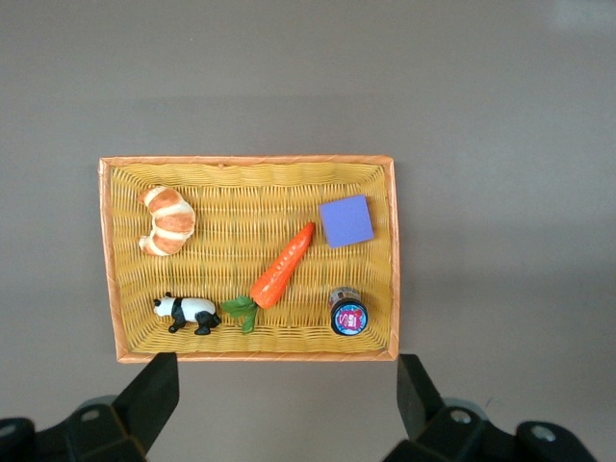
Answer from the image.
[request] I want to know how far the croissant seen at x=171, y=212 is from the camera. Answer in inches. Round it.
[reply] About 20 in.
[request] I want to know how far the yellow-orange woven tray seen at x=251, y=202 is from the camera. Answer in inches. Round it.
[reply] About 22 in.
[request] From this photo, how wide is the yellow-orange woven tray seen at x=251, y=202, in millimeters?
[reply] About 278 mm.
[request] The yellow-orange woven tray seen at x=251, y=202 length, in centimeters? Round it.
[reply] It's about 40 cm long.
